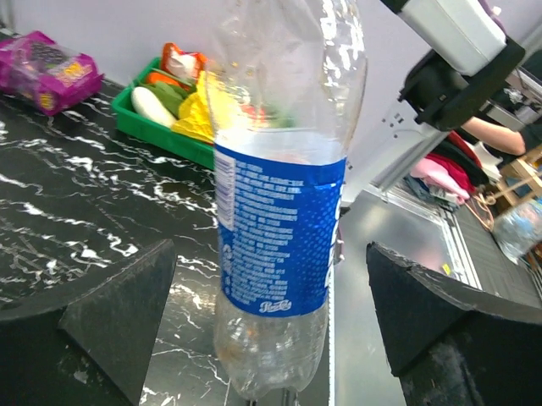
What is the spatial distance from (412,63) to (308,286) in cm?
72.0

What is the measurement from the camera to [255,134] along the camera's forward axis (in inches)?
4.89

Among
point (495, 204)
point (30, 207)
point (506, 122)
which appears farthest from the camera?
point (495, 204)

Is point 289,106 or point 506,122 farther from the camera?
point 506,122

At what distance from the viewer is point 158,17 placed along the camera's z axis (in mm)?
716

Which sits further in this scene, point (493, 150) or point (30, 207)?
point (493, 150)

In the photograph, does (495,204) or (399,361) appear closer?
(399,361)

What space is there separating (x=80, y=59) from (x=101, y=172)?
0.789 ft

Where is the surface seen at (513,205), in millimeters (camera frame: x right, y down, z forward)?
(2224, -1, 3009)

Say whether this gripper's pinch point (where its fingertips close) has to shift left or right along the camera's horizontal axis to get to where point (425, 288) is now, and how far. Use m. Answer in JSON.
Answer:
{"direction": "right", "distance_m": 0.045}

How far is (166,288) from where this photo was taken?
0.458 ft

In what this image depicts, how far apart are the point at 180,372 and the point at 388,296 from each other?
414mm

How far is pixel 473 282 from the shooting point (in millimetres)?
870

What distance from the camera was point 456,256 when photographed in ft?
3.002

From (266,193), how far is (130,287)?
0.058 m

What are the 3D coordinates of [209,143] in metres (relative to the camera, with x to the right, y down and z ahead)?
(-0.125, -0.125, 0.658)

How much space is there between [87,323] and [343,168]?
10.6 cm

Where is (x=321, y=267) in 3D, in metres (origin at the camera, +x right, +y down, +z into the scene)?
(0.022, 0.028, 0.150)

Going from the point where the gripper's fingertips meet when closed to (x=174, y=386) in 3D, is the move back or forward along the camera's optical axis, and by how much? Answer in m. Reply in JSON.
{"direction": "forward", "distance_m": 0.284}

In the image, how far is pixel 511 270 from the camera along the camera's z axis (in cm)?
266.2

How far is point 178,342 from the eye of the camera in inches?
18.46

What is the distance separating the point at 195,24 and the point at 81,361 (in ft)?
2.579

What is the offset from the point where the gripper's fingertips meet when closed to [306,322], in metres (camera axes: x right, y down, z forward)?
(0.018, 0.038, 0.011)

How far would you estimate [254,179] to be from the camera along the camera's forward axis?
0.128 m

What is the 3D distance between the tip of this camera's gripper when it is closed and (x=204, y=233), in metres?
0.472

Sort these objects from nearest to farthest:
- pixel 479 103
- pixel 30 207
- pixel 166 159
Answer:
pixel 479 103 < pixel 30 207 < pixel 166 159

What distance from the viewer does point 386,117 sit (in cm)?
49.1
